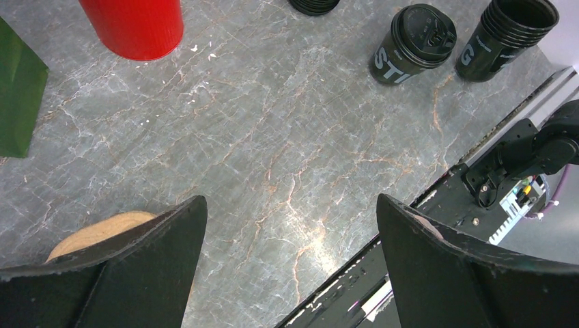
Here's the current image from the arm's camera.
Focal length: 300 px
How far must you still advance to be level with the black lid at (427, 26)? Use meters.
0.296 meters along the approach axis.
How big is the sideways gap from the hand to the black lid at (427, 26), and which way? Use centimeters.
17.6 centimeters to the right, roughly.
